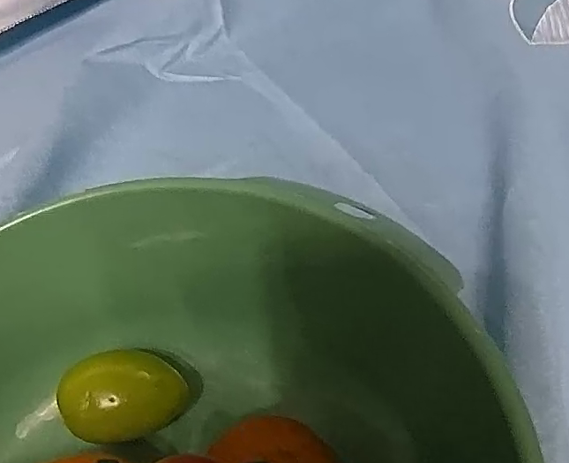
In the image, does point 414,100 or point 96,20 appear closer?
point 414,100

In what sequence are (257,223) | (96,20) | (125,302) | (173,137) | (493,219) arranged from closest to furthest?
(257,223), (125,302), (493,219), (173,137), (96,20)

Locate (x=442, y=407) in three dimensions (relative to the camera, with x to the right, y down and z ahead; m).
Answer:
(0.039, 0.040, 0.121)

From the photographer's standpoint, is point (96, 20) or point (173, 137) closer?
point (173, 137)

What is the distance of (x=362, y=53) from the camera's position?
34.8cm

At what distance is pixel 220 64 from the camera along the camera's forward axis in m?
0.341

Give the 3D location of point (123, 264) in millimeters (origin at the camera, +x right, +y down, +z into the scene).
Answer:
(-51, 10, 167)

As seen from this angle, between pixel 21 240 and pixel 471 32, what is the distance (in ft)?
1.091

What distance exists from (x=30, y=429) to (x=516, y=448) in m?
0.163

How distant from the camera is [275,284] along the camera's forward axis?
16.0 cm

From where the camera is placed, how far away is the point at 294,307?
0.160 meters

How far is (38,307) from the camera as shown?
6.54 inches

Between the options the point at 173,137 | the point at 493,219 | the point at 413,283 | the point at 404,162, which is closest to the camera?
the point at 413,283

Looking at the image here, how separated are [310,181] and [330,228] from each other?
0.402 feet

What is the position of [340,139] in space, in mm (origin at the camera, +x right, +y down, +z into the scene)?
(30, -49, 282)

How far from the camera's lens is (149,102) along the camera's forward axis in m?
0.316

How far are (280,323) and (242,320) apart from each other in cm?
1.4

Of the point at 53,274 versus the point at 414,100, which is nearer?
the point at 53,274

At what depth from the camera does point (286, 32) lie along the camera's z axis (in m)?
0.370

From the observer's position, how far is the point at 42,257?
15.9cm

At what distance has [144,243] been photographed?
163 millimetres

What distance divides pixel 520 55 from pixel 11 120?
34.6 cm

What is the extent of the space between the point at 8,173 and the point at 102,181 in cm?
6.8
